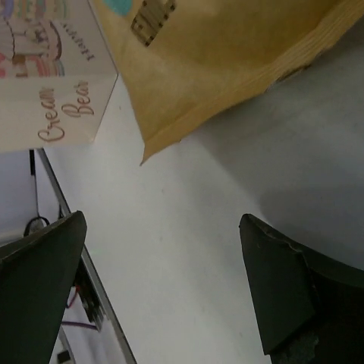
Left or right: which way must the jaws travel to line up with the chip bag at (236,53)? right
